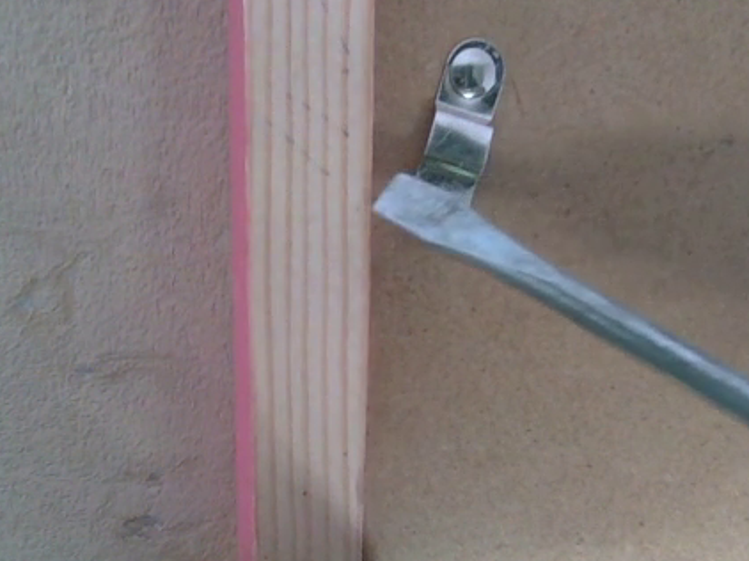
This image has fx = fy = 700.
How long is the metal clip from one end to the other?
0.018 metres

